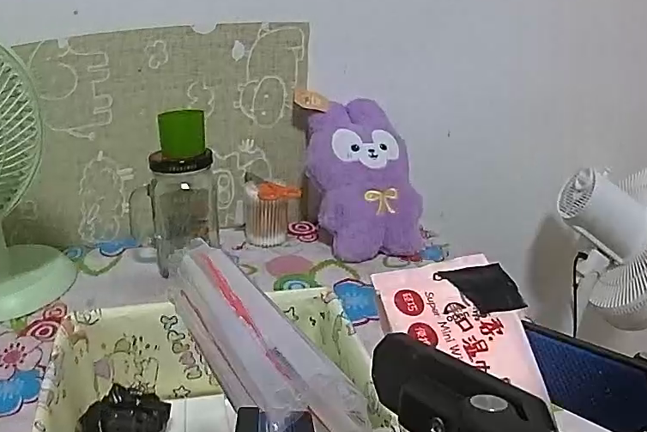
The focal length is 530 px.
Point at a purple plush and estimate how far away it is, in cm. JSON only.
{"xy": [370, 184], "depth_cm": 62.4}
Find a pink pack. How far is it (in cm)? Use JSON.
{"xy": [451, 321], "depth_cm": 13.4}
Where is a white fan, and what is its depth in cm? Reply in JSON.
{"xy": [640, 235], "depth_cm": 67.9}
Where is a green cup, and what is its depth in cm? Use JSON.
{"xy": [181, 132], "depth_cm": 54.5}
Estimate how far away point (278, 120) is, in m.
0.694
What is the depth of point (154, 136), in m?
0.666
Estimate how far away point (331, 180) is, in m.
0.639
